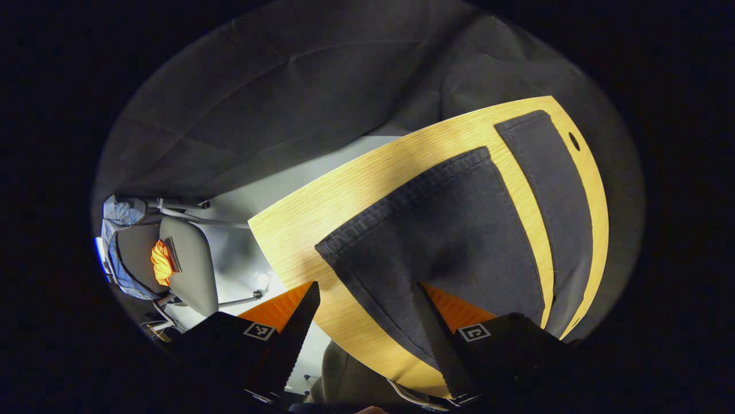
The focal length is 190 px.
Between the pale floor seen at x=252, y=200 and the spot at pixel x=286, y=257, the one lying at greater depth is the pale floor seen at x=252, y=200.
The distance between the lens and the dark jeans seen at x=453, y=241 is 0.163 m.
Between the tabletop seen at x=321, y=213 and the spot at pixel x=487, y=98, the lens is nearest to the tabletop seen at x=321, y=213.
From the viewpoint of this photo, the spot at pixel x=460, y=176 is 0.160 m away.
